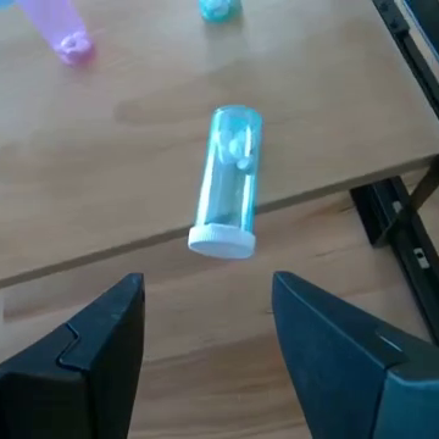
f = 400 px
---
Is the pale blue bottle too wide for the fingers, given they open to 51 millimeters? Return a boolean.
false

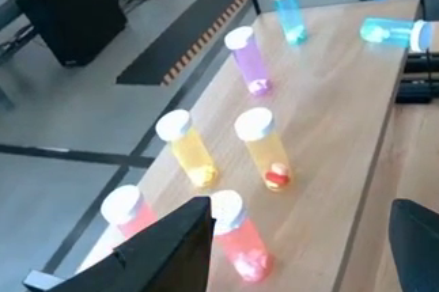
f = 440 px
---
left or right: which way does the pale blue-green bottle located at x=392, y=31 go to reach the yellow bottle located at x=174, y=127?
left

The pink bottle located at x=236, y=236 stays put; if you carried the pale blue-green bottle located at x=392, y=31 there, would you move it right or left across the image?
left

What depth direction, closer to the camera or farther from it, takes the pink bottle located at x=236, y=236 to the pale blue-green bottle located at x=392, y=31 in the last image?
farther

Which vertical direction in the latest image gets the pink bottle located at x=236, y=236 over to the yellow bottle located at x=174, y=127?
up

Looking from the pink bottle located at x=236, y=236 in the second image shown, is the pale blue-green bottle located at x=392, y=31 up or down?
up

